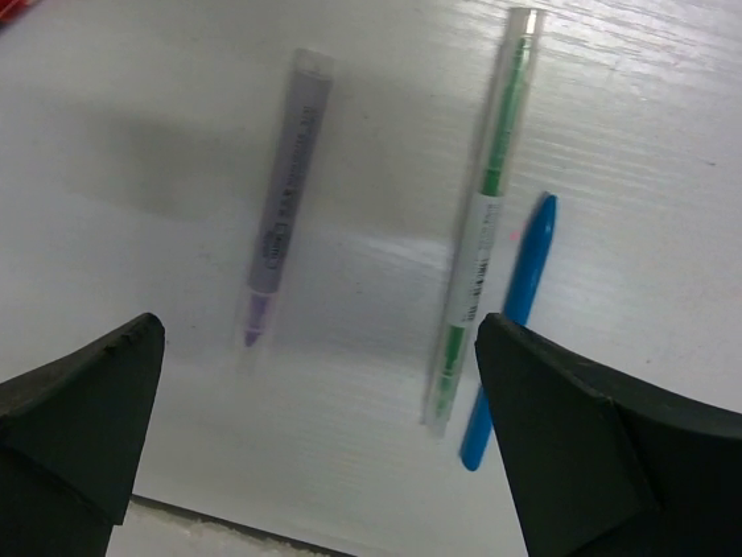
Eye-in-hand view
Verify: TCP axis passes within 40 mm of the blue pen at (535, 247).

no

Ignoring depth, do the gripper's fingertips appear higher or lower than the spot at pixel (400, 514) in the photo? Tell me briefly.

The gripper's fingertips are higher in the photo.

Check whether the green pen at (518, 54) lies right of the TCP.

yes

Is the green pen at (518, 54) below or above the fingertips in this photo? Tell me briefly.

In the photo, the green pen at (518, 54) is above the fingertips.

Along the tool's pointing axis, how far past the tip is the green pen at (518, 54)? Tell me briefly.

Something like 57 mm.

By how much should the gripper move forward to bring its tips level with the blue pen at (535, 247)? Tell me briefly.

Still 31 mm.

